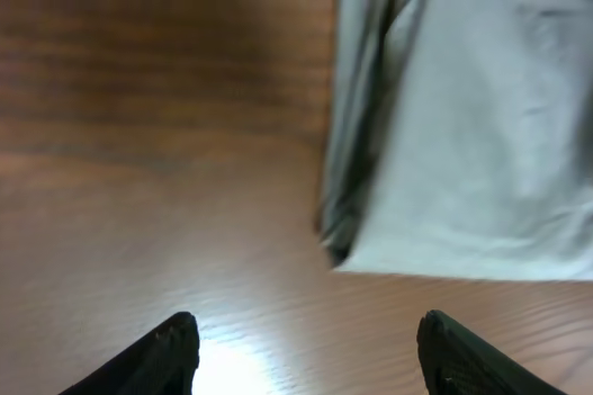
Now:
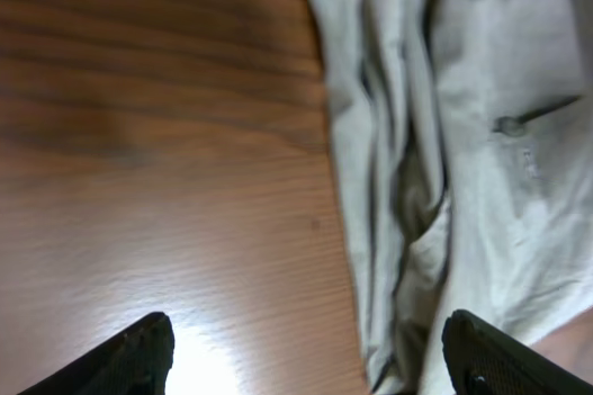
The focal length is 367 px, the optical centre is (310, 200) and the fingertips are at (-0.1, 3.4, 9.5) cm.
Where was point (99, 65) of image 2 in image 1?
[136, 89]
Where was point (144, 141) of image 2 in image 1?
[174, 149]
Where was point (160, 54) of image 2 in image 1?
[185, 75]
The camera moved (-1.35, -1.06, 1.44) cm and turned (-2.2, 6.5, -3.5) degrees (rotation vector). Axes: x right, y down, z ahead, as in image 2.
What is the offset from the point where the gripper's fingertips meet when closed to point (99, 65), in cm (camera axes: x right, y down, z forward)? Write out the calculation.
Same point in image 1: (136, 89)
Lens distortion: small
Corrected for the turn = (136, 89) rotated by (2.2, -6.5, 3.5) degrees = (87, 53)
Disparity in x = 87 - 99 = -12 px
Pixels from centre = 87 - 310 = -223 px
Depth = (focal length * move right - pixels from centre * move ahead) / disparity = (367 * (-1.35) - (-223) * 1.44) / (-12) = (-495.45 - (-321.12)) / (-12) = -174.33 / (-12) = 14.5 cm
Right of the camera = (x - centre x) * depth / focal length = (99 - 310) * 14.5 / 367 = -8.3 cm
Down from the camera = (y - centre y) * depth / focal length = (65 - 200) * 14.5 / 367 = -5.3 cm
Offset = (right, down, depth) - fingertips = (-8.3, -5.3, 14.5) - (-0.1, 3.4, 9.5) = (-8.2, -8.7, 5.0) cm
Would the fingertips close on that exact spot? no
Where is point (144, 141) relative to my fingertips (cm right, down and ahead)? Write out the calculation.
Same point in image 1: (174, 149)
Lens distortion: small
Corrected for the turn = (174, 149) rotated by (2.2, -6.5, 3.5) degrees = (127, 122)
Disparity in y = 122 - 141 = -19 px
Pixels from centre = 122 - 200 = -78 px
Depth = (focal length * move down - pixels from centre * move ahead) / disparity = (367 * (-1.06) - (-78) * 1.44) / (-19) = (-389.02 - (-112.32)) / (-19) = -276.7 / (-19) = 14.6 cm
Right of the camera = (x - centre x) * depth / focal length = (144 - 310) * 14.6 / 367 = -6.6 cm
Down from the camera = (y - centre y) * depth / focal length = (141 - 200) * 14.6 / 367 = -2.3 cm
Offset = (right, down, depth) - fingertips = (-6.6, -2.3, 14.6) - (-0.1, 3.4, 9.5) = (-6.5, -5.7, 5.1) cm
Would the fingertips close on that exact spot? no
